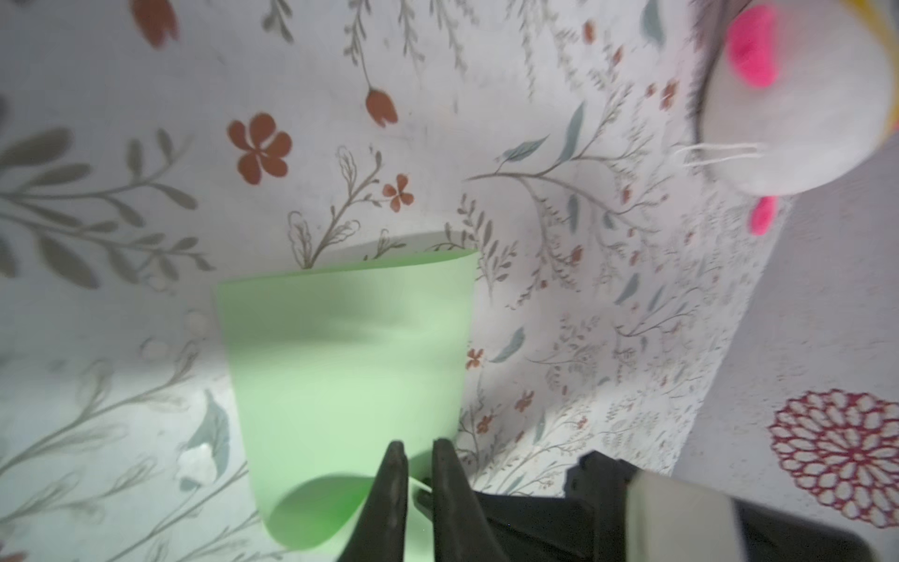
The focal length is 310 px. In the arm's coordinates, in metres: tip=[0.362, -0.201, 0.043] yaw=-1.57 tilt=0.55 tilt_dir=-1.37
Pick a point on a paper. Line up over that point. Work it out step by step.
Paper: pixel (348, 342)
Going straight down, the gripper lands at: (365, 378)
Error right in the image: about -0.006 m
Error up in the image: about 0.018 m
Image right, in the arm's axes = (cos(yaw), sin(yaw)) = (cos(-1.57), sin(-1.57)) = (0.001, -1.000)
Image up, in the arm's axes = (-sin(yaw), cos(yaw)) = (1.000, 0.001)
Move = error right * image right + error up * image up = -0.006 * (0.001, -1.000) + 0.018 * (1.000, 0.001) = (0.018, 0.006) m
Goal = tip + move = (0.362, -0.201) + (0.018, 0.006) = (0.380, -0.195) m
Distance to move = sqrt(0.018^2 + 0.006^2) = 0.019 m
Lined up already (within 0.02 m)? 0.019 < 0.02, so yes
